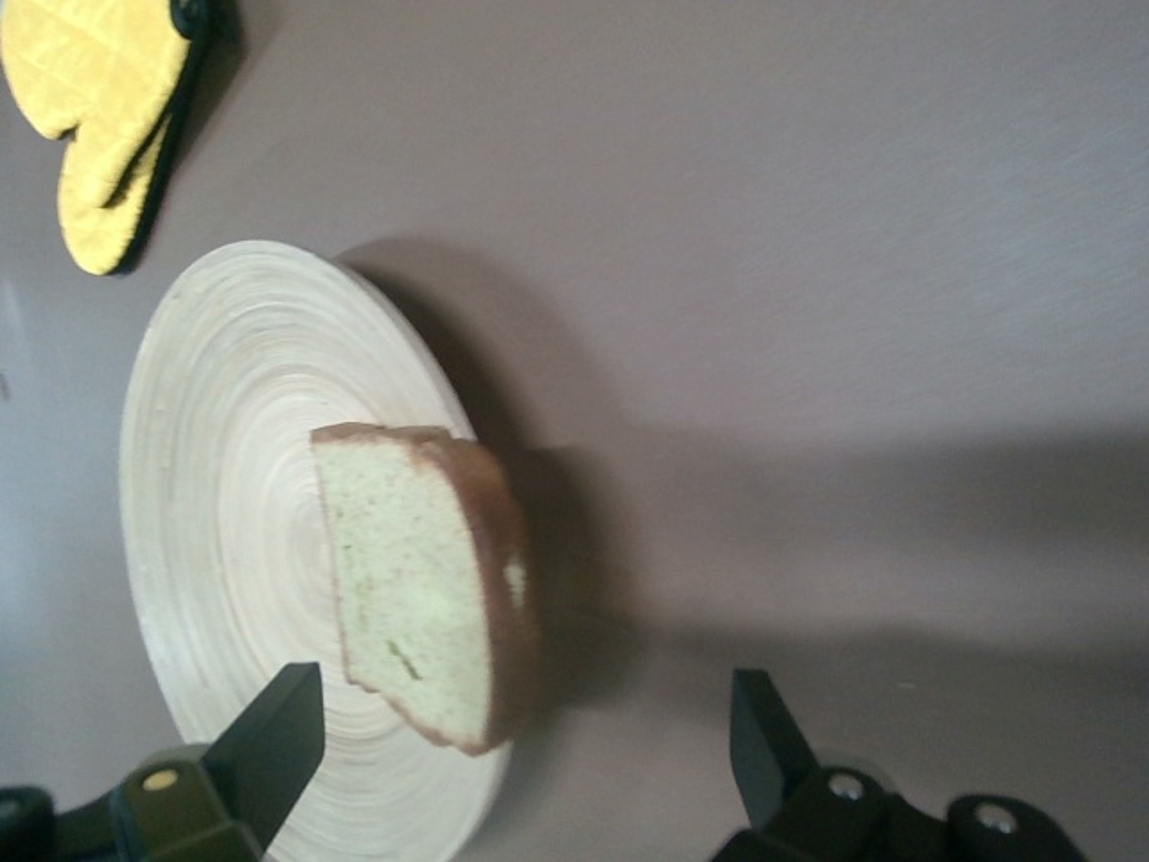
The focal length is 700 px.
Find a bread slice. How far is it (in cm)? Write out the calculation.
Pixel: (424, 519)
Opposite edges: (409, 429), (457, 747)
Size in pixels = √((457 − 409)² + (747 − 429)²) = 322 px
Physical size ≈ 10.7 cm
Depth = focal length × physical size / size in pixels = 700 × 10.7 / 322 = 23.3 cm
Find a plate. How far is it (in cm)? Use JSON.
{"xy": [270, 345], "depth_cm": 33.6}
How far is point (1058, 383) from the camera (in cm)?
17.2
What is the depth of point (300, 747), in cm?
13.9
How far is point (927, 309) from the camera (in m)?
0.189
